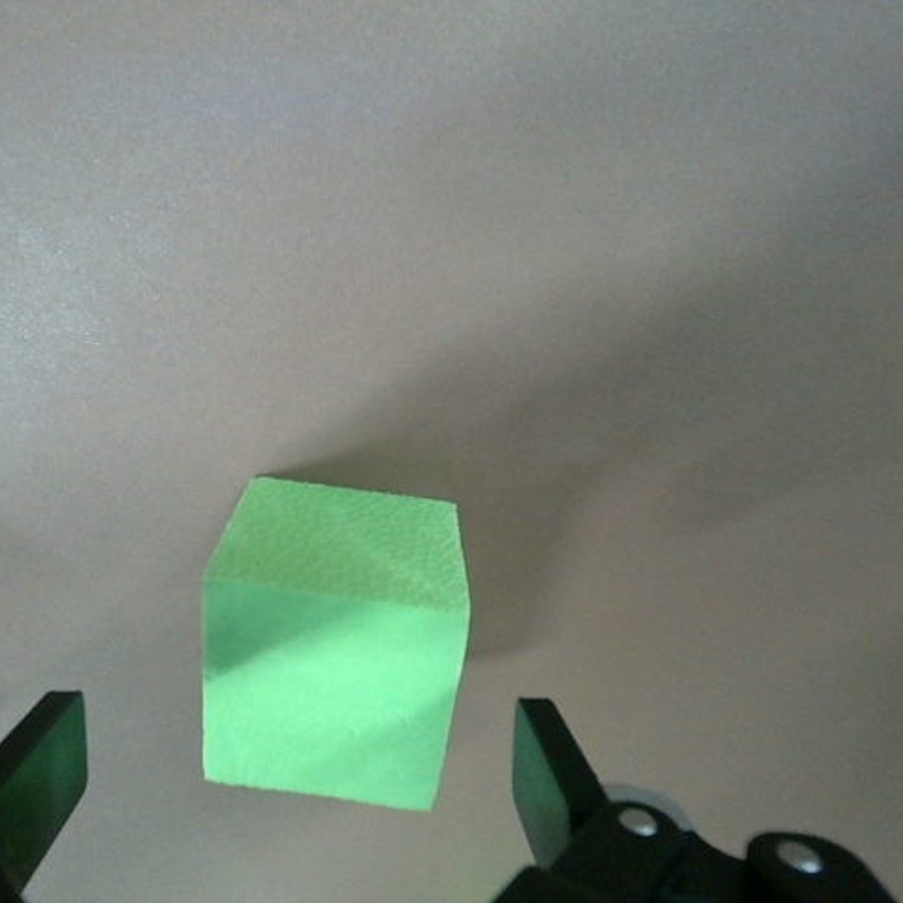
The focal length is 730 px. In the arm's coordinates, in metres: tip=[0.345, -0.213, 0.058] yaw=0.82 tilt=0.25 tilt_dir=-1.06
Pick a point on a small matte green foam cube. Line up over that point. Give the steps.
Small matte green foam cube: pixel (333, 587)
Where the gripper would land: (303, 720)
Offset right in the picture ≈ 0.008 m
Offset up in the picture ≈ 0.032 m
Picture right, in the arm's axes = (cos(yaw), sin(yaw)) = (cos(0.82), sin(0.82)) = (0.682, 0.731)
Picture up, in the arm's axes = (-sin(yaw), cos(yaw)) = (-0.731, 0.682)
Move = offset right · picture right + offset up · picture up = 0.008 · (0.682, 0.731) + 0.032 · (-0.731, 0.682) = (-0.018, 0.028) m
New position = tip + move = (0.345, -0.213) + (-0.018, 0.028) = (0.327, -0.185) m
Length of the move = √((-0.018)² + 0.028²) = 0.033 m
Lined up to begin with (within 0.02 m)? 0.033 ≥ 0.02, so no
